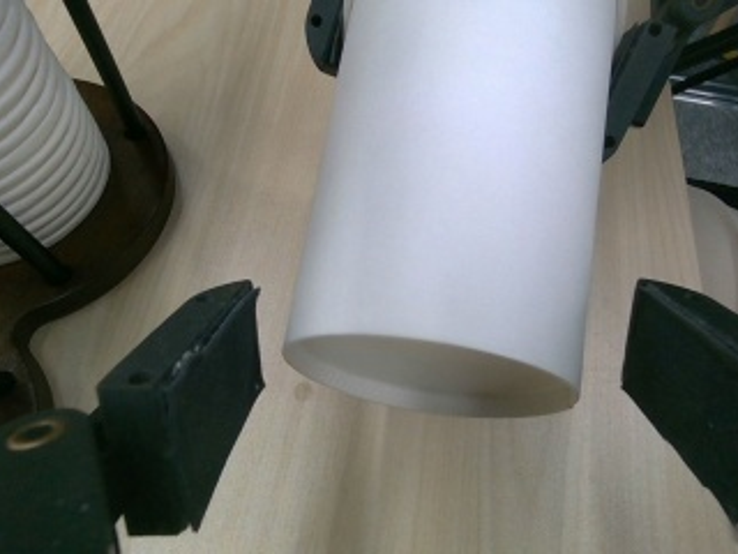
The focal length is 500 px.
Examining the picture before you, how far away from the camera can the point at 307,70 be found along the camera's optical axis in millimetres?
238

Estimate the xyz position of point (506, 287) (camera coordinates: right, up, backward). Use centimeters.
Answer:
(2.1, -0.2, -7.7)

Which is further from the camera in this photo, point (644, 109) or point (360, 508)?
point (360, 508)

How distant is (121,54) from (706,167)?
1251mm

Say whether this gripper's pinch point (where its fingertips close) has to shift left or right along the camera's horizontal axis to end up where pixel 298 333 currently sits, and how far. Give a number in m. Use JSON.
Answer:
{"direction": "left", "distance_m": 0.027}

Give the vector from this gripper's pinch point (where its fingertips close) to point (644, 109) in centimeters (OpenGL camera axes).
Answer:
(5.2, 4.9, -0.6)

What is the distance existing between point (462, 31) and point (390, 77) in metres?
0.01

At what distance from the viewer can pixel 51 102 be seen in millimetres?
154

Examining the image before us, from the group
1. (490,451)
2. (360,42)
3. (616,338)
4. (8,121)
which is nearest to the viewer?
(360,42)

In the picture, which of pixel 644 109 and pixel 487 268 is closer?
pixel 487 268

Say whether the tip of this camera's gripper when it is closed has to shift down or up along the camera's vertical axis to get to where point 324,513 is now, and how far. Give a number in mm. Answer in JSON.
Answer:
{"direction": "down", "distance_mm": 65}

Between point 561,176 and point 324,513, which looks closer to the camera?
point 561,176

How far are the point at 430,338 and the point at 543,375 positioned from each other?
0.02 meters

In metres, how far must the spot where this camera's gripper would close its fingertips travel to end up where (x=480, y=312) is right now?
0.04

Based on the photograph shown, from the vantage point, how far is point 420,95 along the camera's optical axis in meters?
0.09

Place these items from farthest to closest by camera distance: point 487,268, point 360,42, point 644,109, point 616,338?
point 616,338, point 644,109, point 360,42, point 487,268

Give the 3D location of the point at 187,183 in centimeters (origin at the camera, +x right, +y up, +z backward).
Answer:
(-7.2, 3.8, -20.5)

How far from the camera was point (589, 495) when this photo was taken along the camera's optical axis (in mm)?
159

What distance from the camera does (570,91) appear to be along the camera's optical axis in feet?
0.29

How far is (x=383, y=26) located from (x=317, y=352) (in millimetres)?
62

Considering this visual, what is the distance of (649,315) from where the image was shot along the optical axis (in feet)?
0.28

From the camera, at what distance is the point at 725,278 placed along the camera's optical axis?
267 millimetres

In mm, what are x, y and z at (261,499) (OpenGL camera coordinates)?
(-33, -68, -154)

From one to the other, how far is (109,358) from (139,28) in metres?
0.16

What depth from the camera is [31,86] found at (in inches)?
5.70

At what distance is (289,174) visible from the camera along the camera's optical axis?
0.21 metres

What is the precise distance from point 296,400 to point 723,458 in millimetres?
125
